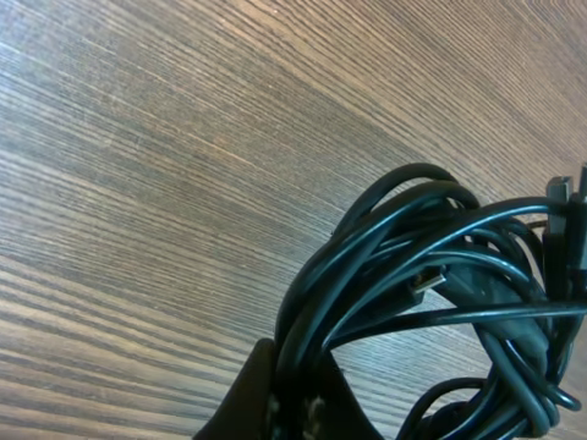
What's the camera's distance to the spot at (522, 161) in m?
0.25 m, roughly.
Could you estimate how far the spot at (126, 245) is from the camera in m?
0.16 m.
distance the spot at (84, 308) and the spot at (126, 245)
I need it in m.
Roughly 0.03 m.
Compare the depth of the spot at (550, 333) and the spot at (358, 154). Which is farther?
Farther: the spot at (358, 154)
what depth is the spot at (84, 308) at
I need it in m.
0.16 m, roughly.
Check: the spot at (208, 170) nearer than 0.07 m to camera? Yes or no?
No
